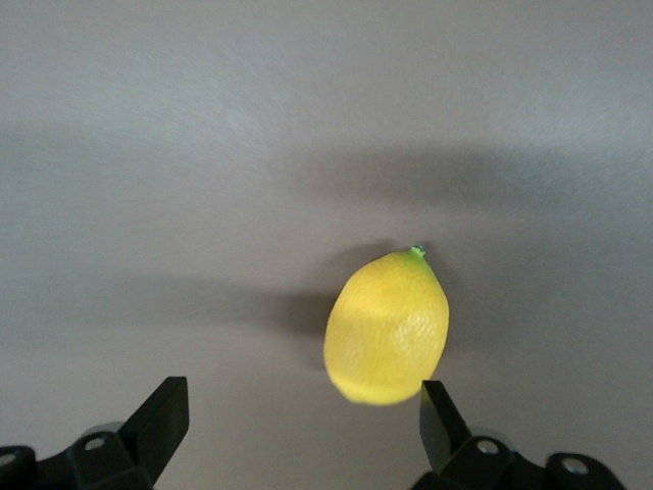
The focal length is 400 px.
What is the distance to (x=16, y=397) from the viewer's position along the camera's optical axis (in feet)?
0.919

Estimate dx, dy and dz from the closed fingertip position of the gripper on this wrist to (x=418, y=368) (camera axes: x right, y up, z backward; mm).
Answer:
(58, -1, -48)

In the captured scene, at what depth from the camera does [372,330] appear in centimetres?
20.9

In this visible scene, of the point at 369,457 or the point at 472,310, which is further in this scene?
the point at 369,457

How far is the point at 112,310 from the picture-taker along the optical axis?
0.856 ft

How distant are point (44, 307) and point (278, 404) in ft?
0.557

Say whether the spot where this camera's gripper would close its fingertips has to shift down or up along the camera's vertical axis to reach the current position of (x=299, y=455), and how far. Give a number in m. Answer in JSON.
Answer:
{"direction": "down", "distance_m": 0.088}

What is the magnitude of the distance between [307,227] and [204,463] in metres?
0.195

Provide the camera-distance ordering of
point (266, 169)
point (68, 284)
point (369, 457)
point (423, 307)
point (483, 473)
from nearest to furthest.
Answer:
point (483, 473) → point (423, 307) → point (266, 169) → point (68, 284) → point (369, 457)

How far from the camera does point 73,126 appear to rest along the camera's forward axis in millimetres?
231

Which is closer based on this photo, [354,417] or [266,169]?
[266,169]

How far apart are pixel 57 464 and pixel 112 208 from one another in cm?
17.5

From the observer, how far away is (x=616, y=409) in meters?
0.269

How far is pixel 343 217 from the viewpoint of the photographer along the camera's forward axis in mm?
241

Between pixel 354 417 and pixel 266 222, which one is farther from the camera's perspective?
pixel 354 417

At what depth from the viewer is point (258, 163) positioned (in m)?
0.234

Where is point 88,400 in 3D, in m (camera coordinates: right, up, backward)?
(-0.172, -0.108, -0.279)

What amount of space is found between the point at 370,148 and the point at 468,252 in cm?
8.8

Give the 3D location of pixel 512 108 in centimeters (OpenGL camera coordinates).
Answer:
(10.3, 7.9, -22.2)

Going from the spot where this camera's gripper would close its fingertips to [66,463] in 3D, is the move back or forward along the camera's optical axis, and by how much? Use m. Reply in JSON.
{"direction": "back", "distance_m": 0.065}

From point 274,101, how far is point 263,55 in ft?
0.081

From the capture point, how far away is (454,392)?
0.884 feet

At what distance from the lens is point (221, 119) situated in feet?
0.748

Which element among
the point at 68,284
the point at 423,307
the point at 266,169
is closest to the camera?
the point at 423,307

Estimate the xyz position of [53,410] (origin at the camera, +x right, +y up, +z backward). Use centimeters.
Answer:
(-19.9, -11.6, -28.2)

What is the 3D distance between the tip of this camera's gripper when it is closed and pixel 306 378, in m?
0.108

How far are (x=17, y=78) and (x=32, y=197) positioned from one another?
6.9cm
